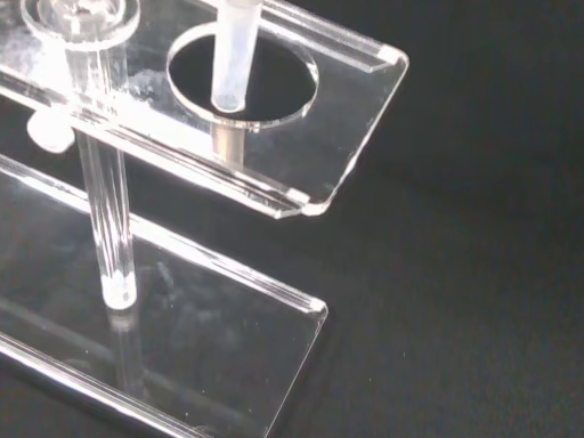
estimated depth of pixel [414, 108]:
0.484 m
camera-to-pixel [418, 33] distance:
0.534 m
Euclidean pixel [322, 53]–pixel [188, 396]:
0.191 m
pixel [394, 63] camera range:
0.227 m
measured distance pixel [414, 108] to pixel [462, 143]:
0.042 m
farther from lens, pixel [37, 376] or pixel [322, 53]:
Pixel [37, 376]
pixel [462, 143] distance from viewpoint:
0.470 m
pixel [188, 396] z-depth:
0.340 m
